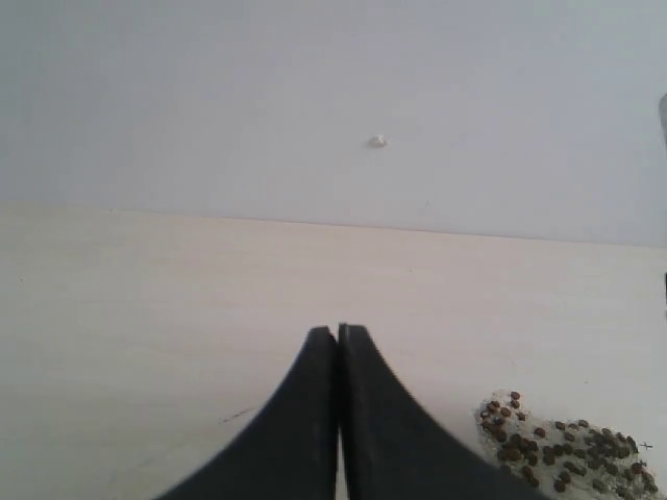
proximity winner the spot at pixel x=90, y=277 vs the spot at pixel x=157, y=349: spot at pixel x=157, y=349
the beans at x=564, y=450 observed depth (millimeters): 396
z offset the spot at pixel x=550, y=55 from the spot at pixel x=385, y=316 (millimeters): 132
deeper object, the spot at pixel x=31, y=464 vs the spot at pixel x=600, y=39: spot at pixel x=600, y=39
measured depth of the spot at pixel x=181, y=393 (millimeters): 408
